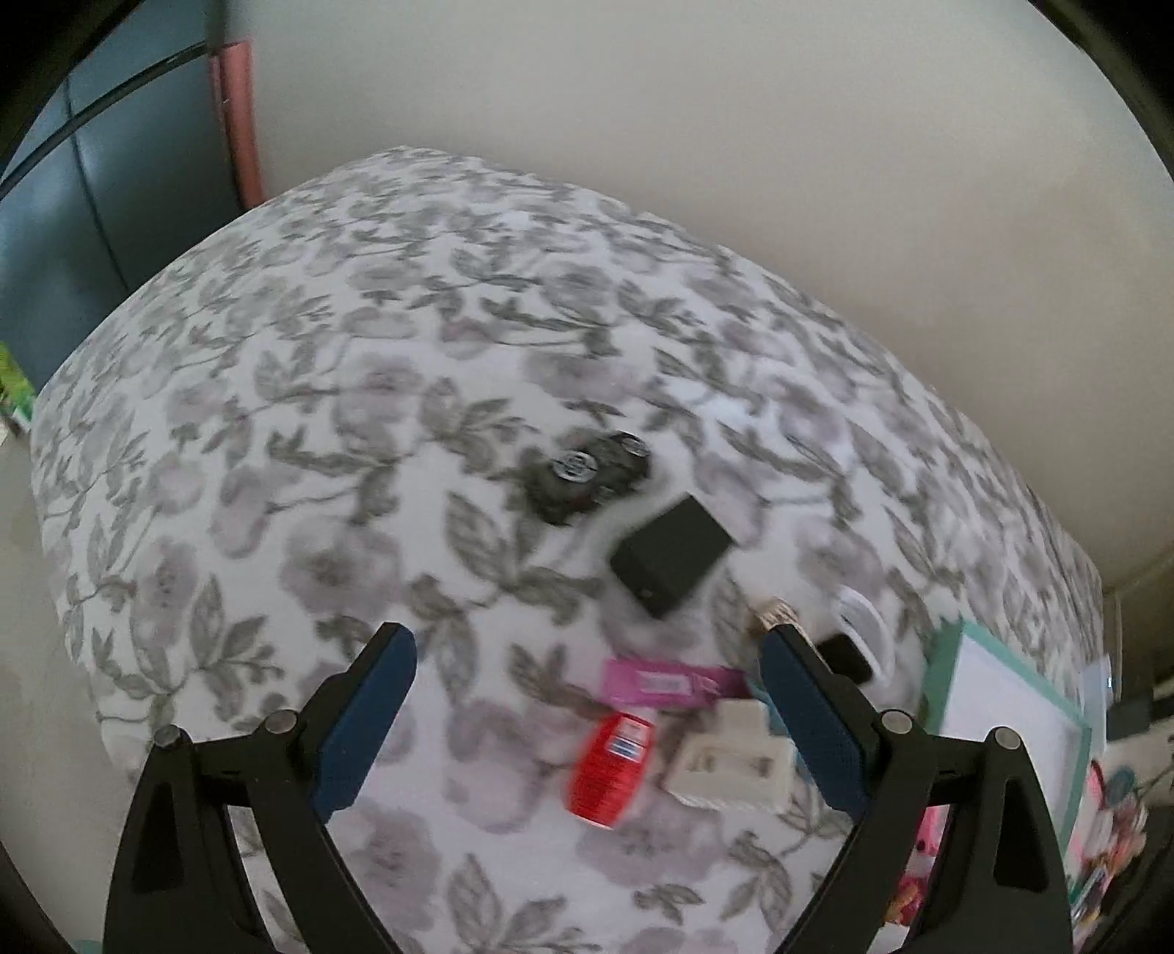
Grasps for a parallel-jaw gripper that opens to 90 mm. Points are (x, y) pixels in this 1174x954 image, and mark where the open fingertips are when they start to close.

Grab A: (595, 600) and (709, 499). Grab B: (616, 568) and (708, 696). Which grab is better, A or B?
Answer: A

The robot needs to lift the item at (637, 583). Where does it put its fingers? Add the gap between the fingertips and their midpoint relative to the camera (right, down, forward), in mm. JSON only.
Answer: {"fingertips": [[632, 497], [729, 607]], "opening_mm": 79, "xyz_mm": [50, 25, 232]}

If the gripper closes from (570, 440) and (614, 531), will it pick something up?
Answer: Yes

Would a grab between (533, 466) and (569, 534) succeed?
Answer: Yes

